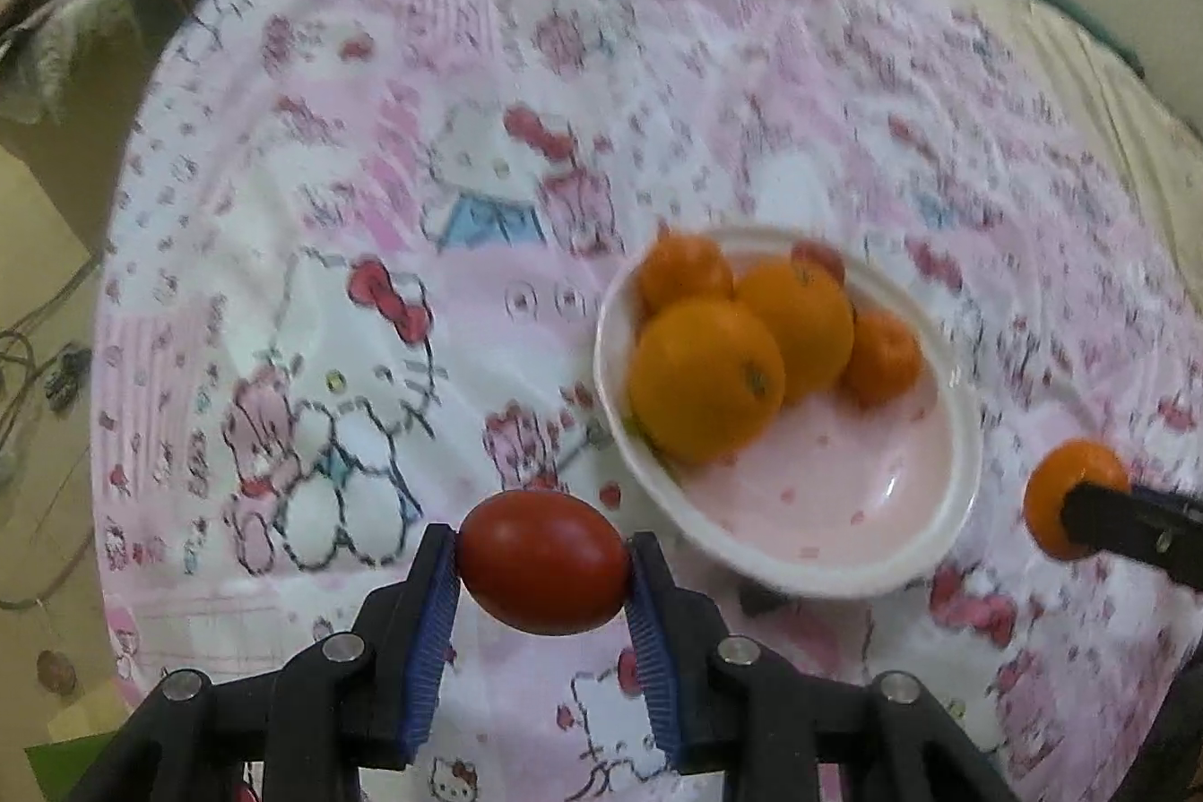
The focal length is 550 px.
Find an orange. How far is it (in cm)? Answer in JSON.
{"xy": [706, 370], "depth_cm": 18.8}
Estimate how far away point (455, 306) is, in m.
0.239
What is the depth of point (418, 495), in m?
0.194
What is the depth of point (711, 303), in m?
0.201
